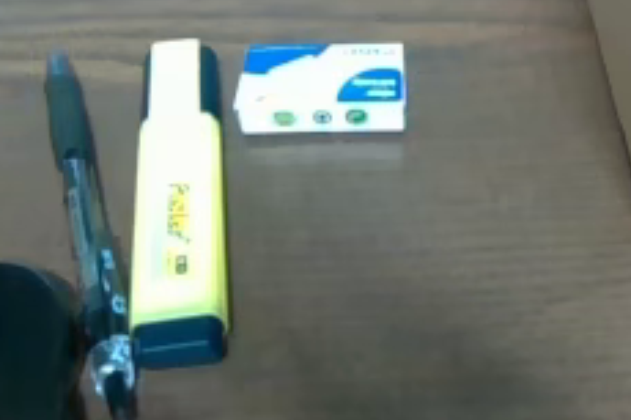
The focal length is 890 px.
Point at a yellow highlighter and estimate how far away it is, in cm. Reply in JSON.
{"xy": [176, 215], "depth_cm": 24.9}
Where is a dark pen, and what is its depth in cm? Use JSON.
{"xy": [67, 116], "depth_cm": 28.3}
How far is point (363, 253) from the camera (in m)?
0.26
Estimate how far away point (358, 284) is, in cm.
25.2
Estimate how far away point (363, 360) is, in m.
0.24
